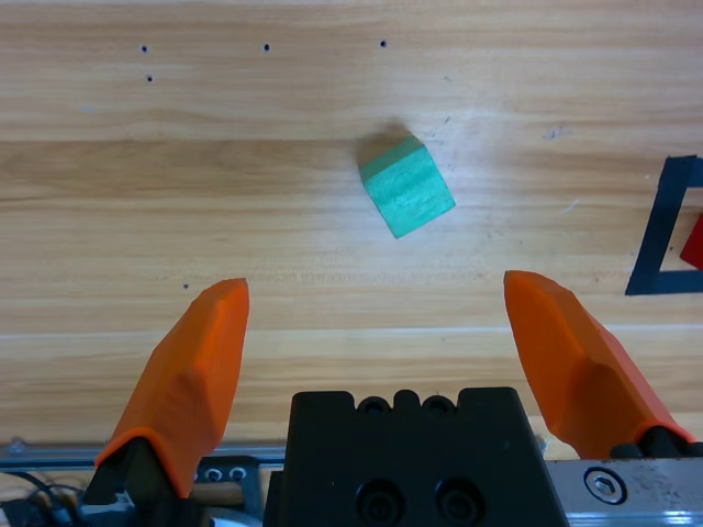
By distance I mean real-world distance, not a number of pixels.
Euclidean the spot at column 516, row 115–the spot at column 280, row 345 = 0.229 m.
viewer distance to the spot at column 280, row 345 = 0.332 m.
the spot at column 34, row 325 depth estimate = 0.317 m.
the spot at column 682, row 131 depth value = 0.273 m.
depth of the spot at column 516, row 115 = 0.267 m.
